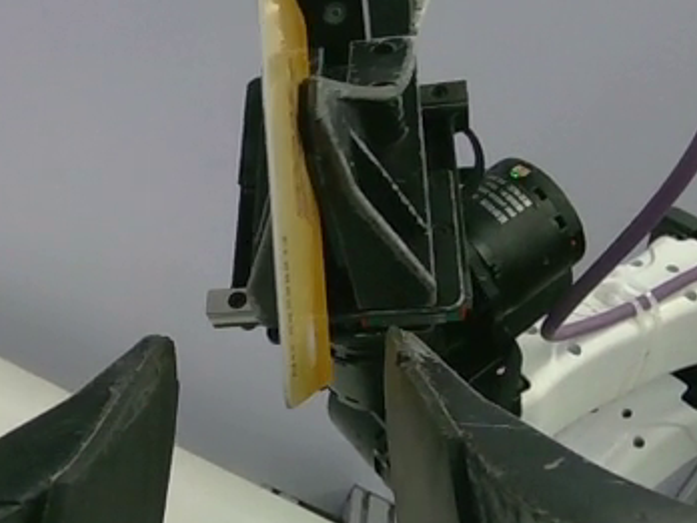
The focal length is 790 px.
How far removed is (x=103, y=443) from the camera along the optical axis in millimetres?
89

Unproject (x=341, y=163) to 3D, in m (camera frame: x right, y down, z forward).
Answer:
(-0.002, -0.022, 0.174)

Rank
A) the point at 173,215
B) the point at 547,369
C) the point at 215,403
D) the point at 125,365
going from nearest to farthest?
the point at 125,365 → the point at 547,369 → the point at 173,215 → the point at 215,403

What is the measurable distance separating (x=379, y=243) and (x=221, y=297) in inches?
2.70

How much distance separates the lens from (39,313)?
82.4cm

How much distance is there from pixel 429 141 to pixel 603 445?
282mm

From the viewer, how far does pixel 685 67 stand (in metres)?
0.731

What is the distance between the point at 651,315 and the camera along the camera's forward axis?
421 millimetres

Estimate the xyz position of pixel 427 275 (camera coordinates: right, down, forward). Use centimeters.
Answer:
(2.0, 0.4, 21.0)

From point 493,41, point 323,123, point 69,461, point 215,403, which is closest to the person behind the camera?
point 69,461

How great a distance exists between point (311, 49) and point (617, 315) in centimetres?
21.9

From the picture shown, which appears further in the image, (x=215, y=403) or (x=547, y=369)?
(x=215, y=403)

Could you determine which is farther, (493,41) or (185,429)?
(185,429)

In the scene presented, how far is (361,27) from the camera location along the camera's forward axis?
300mm

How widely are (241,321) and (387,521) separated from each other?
0.639 metres

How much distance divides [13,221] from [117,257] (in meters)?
0.119

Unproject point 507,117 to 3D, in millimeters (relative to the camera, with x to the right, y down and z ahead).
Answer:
(148, -136, 750)

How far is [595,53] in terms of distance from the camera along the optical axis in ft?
2.400

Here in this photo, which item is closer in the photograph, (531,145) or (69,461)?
(69,461)

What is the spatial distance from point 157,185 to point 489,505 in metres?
0.743

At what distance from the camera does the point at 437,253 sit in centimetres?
23.2

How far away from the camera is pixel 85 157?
2.552 ft

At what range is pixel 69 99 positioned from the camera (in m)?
0.764
